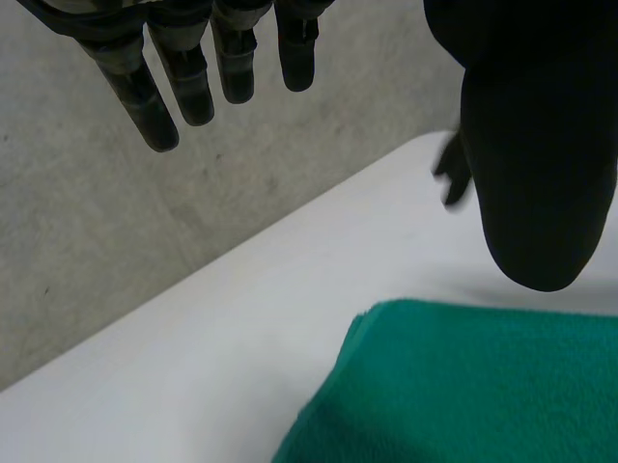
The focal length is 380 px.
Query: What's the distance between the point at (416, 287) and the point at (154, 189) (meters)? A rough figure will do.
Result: Around 0.47 meters.
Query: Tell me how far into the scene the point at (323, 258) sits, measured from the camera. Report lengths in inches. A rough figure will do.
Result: Maybe 21 inches.
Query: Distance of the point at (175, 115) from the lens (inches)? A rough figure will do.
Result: 25 inches or so.
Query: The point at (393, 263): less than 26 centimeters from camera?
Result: No.
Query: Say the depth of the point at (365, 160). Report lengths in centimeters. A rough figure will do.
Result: The depth is 89 centimeters.
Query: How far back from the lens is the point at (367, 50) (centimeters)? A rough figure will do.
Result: Roughly 86 centimeters.
